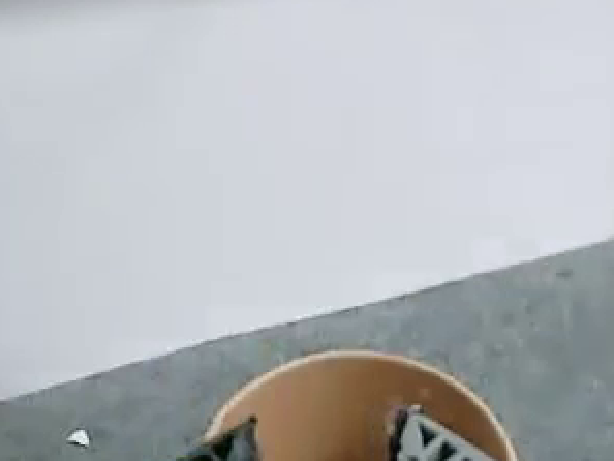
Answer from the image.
Can you see whether point (331, 275) or point (553, 459) is farther from the camera?
Answer:
point (331, 275)
From this vantage point, how far off is point (209, 168)? Round it. Spell it out.
Answer:
forty-seven centimetres
Answer this for the image: point (571, 133) closer to the camera than the white wall located at (269, 139)? (yes/no)
Answer:
no
how far away is point (604, 116) from the camera in this shot
Round it. Spell it out.
Answer:
fifty-six centimetres
From where this photo was taken, how far away is point (505, 133)? Round it. Spell it out.
Answer:
fifty-four centimetres
how far away is point (546, 333) from the camera in this shot
Round it. Spell it out.
Answer:
fifty-three centimetres
